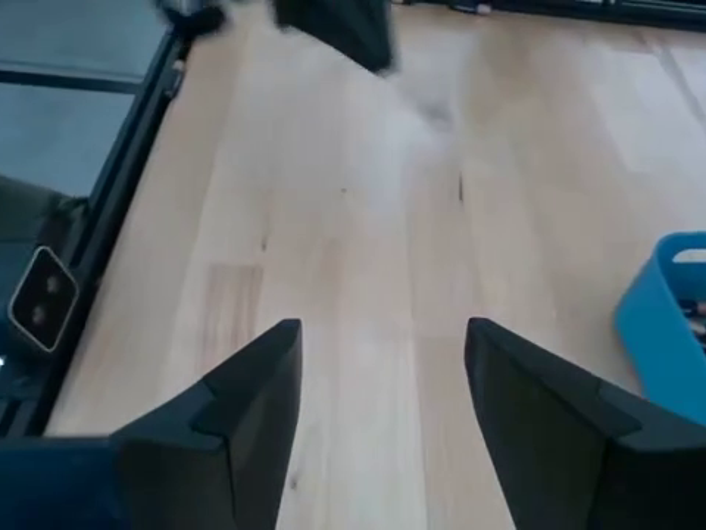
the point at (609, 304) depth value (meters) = 0.315
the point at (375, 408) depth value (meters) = 0.258
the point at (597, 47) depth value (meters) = 0.513
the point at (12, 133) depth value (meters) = 1.441
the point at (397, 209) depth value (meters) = 0.347
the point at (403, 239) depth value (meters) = 0.330
